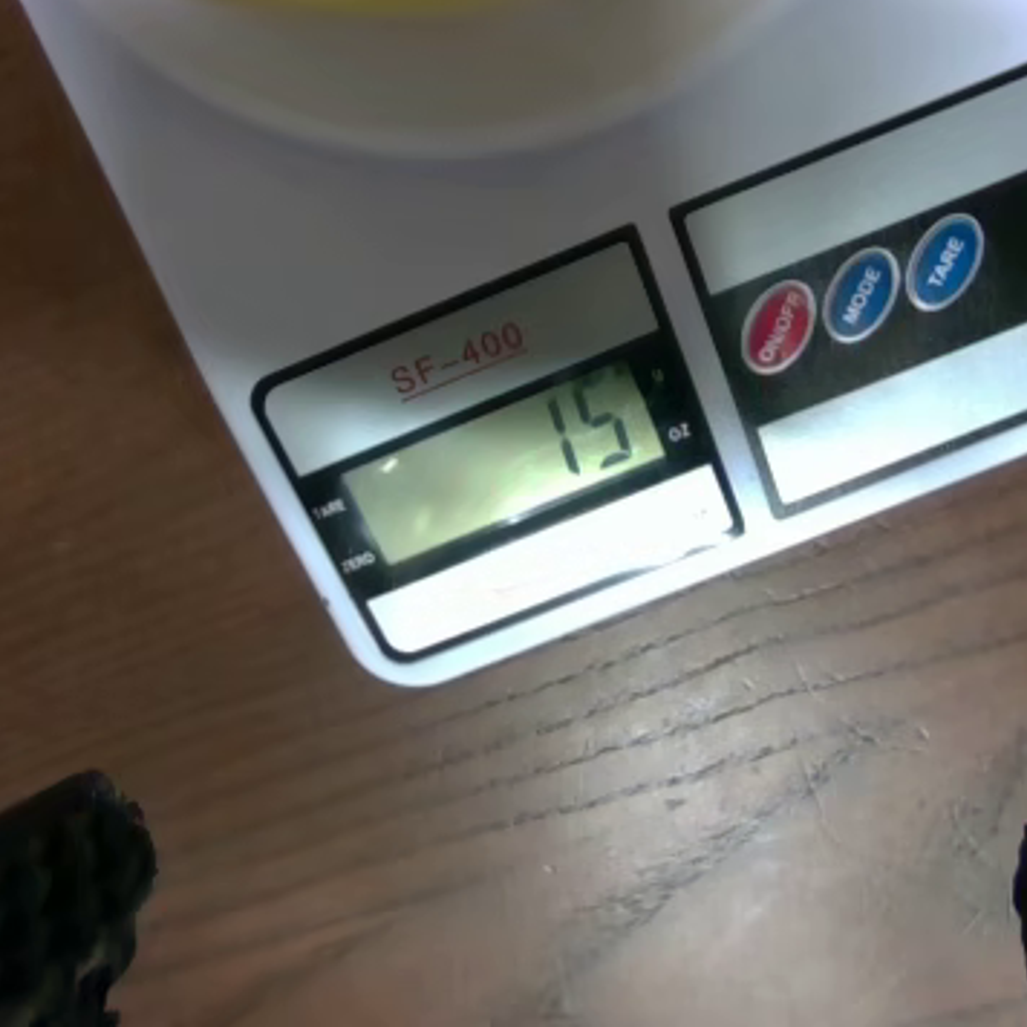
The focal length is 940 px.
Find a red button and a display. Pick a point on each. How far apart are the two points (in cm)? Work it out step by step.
Red button: at (777, 324), depth ≈ 15.3 cm
Display: at (572, 437), depth ≈ 15.7 cm
Offset in the image plane ≈ 3.8 cm
Depth offset = 15.7 - 15.3 = 0.4 cm
Straight-line distance = sqrt(offset in the image plane^2 + depth offset^2) = sqrt(3.8^2 + 0.4^2) = 3.8 cm
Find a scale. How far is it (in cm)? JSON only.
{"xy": [613, 330], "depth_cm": 15.2}
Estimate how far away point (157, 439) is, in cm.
17.4
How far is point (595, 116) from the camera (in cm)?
13.8
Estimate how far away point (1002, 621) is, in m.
0.186
